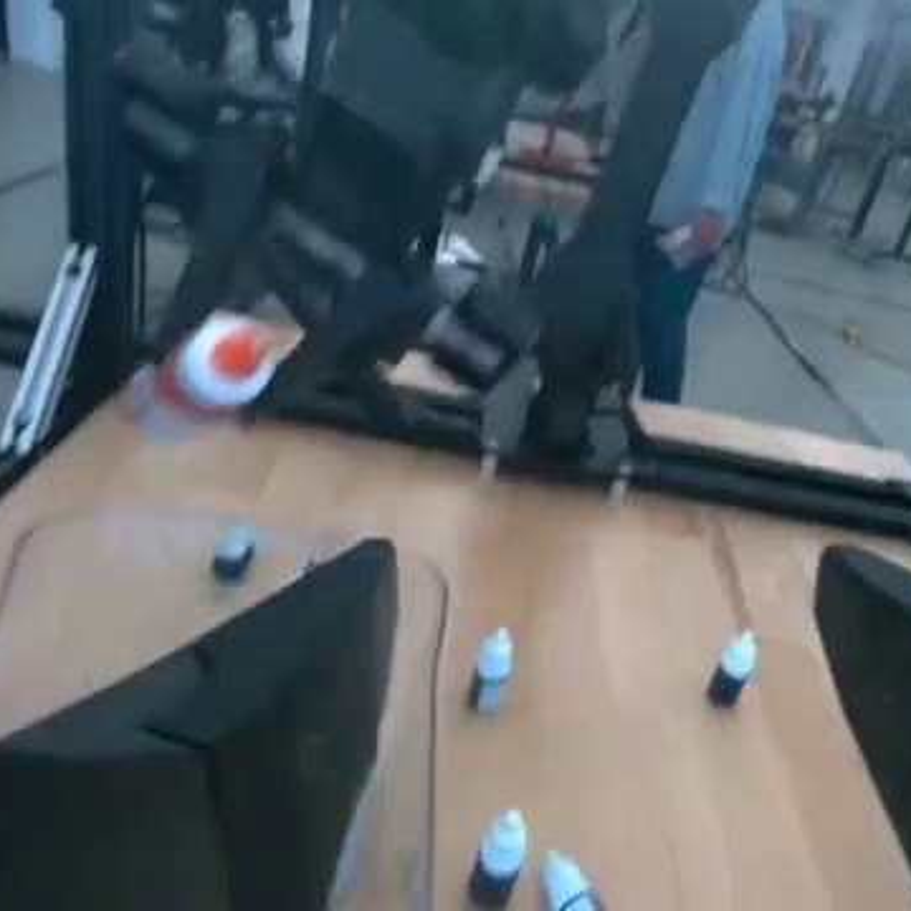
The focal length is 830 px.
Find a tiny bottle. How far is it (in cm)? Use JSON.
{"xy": [737, 661], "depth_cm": 47.2}
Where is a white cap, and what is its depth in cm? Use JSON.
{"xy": [502, 849], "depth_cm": 32.8}
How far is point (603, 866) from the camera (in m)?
0.373
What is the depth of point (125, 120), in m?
0.314
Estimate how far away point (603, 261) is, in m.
0.603
